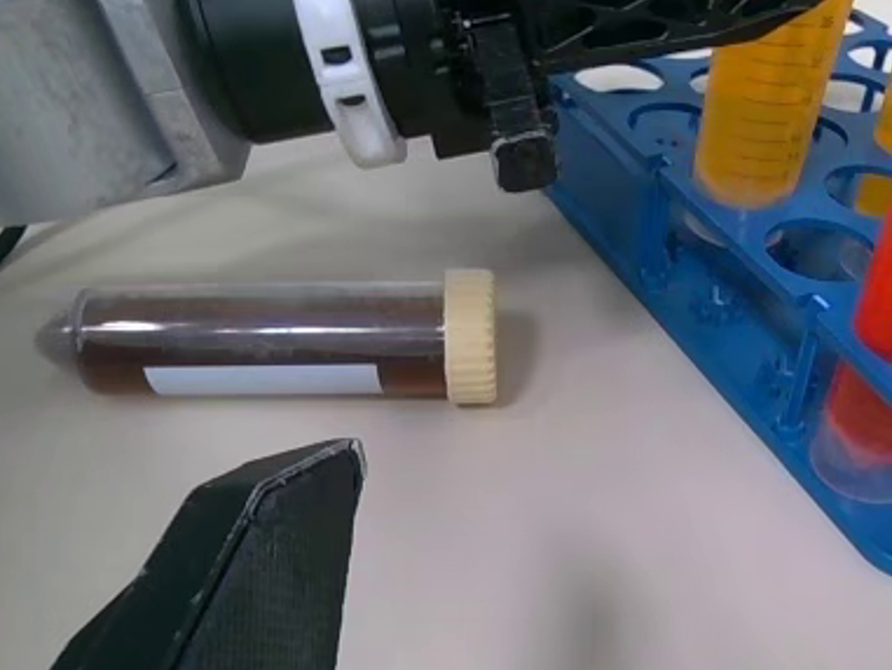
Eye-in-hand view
- Does the dark test tube located at (277,343) fit in 0.01 meters of space side to side?
A) No
B) Yes
- A) No
- how long is the thing, the dark test tube located at (277,343)
A) 0.054 meters
B) 0.100 meters
- B) 0.100 meters
